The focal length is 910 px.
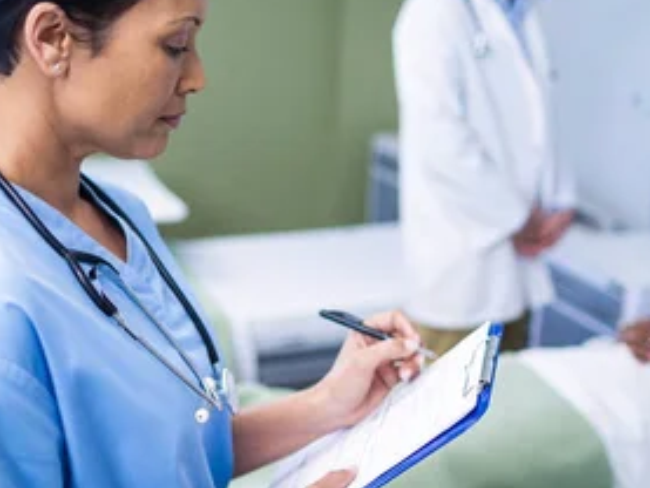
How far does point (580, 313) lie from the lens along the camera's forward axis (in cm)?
266

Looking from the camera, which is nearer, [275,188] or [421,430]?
[421,430]

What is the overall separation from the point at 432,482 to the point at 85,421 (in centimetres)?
93

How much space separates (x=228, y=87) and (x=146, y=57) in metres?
3.21

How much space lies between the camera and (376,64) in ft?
13.3

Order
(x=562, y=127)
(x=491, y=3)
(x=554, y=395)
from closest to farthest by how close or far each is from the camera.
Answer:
(x=554, y=395) → (x=491, y=3) → (x=562, y=127)

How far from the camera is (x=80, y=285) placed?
750 millimetres

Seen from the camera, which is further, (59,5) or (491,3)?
(491,3)

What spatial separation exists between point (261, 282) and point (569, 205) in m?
1.00

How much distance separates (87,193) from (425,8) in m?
1.39

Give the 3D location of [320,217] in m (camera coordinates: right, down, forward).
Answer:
(-0.02, -0.13, 4.21)

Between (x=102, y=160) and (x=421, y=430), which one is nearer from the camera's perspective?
(x=421, y=430)

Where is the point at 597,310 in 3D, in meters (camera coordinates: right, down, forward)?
(0.77, 0.19, 2.59)

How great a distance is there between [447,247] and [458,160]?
0.22 m

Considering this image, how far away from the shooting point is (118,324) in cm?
76

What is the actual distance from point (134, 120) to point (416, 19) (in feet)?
4.88

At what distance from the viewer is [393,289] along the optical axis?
281 cm

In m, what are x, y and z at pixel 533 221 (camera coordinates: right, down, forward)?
(0.51, -0.05, 2.21)

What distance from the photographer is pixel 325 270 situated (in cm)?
299

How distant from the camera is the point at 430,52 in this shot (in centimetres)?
210

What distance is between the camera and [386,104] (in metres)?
4.12

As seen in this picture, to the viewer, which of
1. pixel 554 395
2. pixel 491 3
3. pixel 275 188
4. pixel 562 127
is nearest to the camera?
pixel 554 395

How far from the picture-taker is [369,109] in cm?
409
